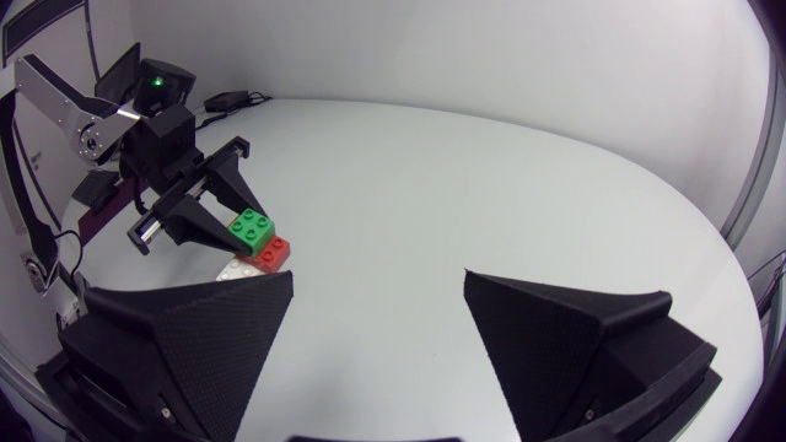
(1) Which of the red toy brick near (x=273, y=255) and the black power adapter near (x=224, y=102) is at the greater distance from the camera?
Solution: the black power adapter
